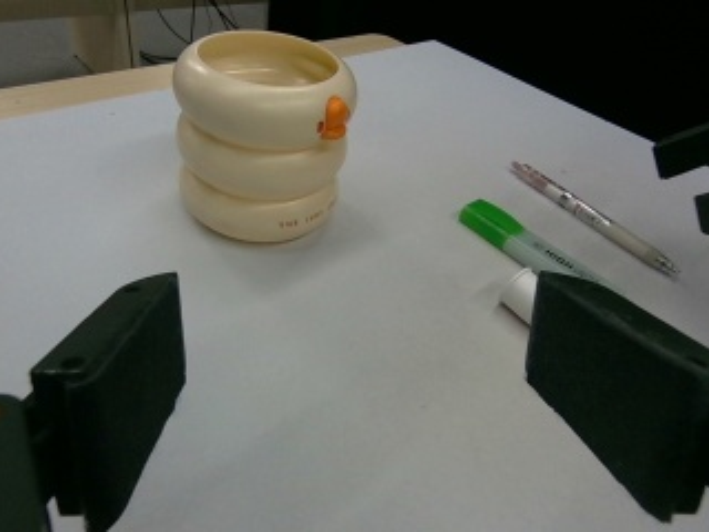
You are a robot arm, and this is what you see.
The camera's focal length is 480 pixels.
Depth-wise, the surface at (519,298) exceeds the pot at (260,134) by 4.1 centimeters.
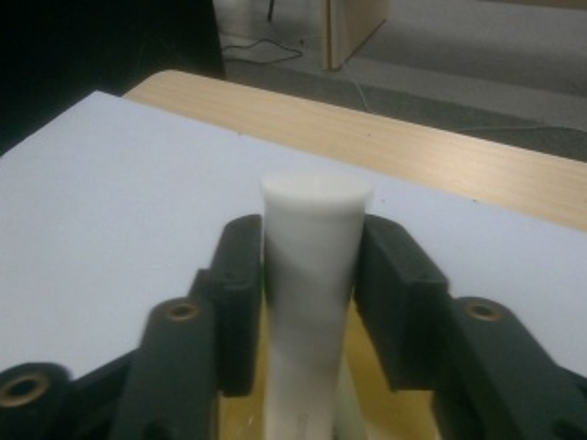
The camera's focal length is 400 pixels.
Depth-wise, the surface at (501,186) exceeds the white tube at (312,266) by 23.8 centimeters.
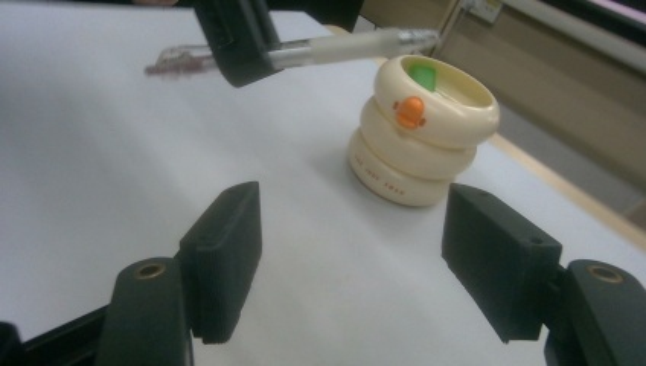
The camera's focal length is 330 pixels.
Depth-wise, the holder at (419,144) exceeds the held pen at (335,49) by 9.4 centimeters.
